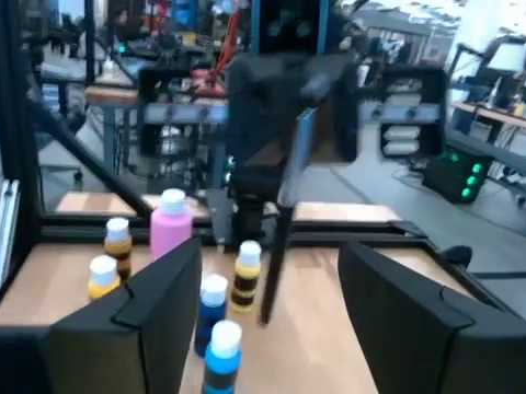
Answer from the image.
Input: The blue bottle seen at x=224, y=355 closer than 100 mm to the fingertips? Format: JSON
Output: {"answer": false}
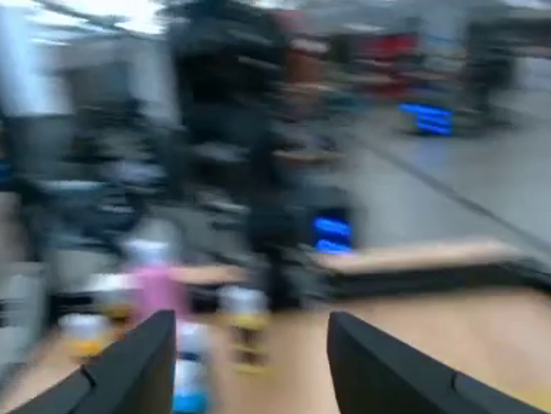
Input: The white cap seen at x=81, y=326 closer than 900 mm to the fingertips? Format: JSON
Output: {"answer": true}
